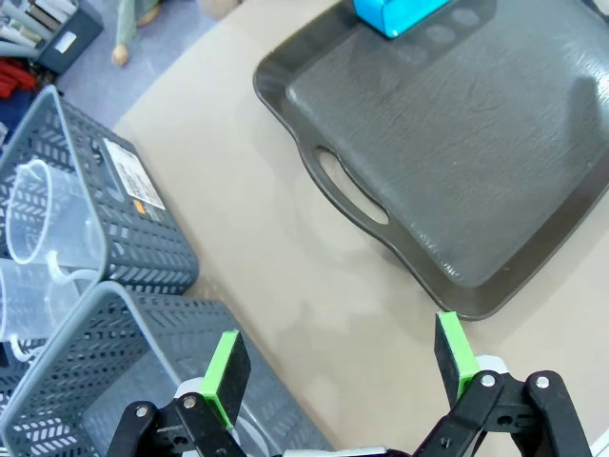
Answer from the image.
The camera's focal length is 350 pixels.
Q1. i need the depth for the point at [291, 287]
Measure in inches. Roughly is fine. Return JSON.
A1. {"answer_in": 11}

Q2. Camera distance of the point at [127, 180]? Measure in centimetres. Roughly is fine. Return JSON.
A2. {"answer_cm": 29}

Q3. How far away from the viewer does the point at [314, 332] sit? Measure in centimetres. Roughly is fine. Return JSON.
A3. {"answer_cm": 28}

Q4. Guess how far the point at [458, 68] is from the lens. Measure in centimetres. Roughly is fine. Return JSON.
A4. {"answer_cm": 27}

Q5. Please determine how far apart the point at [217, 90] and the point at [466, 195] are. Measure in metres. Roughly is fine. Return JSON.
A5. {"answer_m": 0.27}

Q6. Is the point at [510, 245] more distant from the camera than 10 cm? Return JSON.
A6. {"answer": true}

